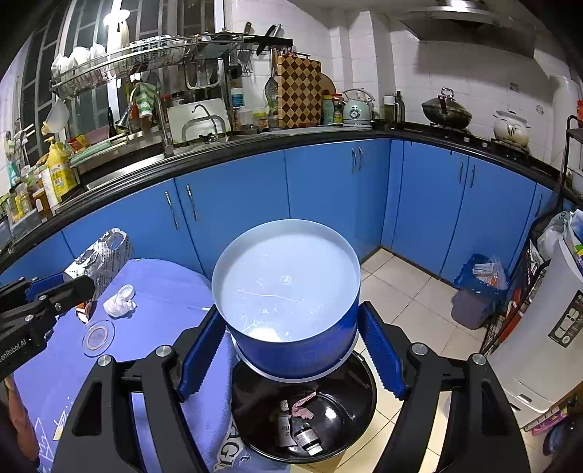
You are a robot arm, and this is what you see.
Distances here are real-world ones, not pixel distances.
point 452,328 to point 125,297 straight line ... 1.25 metres.
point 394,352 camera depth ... 0.07 metres.
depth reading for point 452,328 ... 0.84 metres.
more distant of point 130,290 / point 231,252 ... Point 130,290.
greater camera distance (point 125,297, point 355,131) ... Point 355,131.
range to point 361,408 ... 0.29 metres.
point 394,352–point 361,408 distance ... 0.32 metres.
